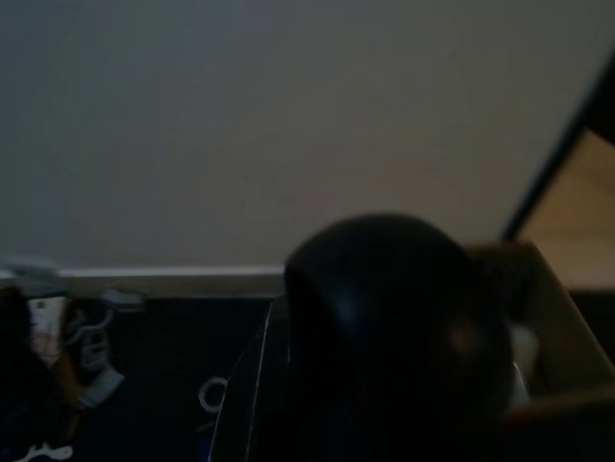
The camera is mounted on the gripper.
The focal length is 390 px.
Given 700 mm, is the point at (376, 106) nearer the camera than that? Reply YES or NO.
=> YES
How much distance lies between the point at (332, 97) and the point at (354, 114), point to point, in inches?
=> Approximately 1.4 in
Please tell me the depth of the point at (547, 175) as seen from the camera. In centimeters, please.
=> Approximately 56.0 cm
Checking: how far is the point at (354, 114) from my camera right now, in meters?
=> Approximately 0.468 m
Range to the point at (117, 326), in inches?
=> Approximately 28.3 in
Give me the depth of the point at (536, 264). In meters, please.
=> Approximately 0.665 m
